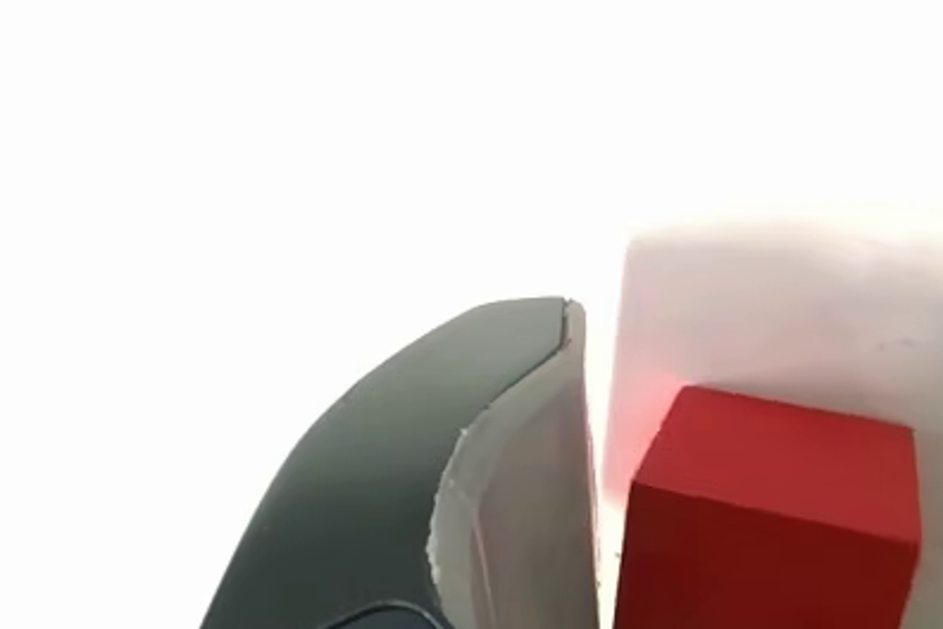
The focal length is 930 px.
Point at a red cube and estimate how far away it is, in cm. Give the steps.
Location: (772, 549)
Opposite edges: (624, 527), (917, 562)
Size in the image = sqrt((917 - 624)^2 + (562 - 527)^2) = 295 px
Physical size: about 3.9 cm
Depth = focal length * physical size / size in the image = 930 * 3.9 / 295 = 12.3 cm
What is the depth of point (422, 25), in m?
0.159
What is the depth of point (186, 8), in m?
0.171
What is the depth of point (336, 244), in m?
0.179
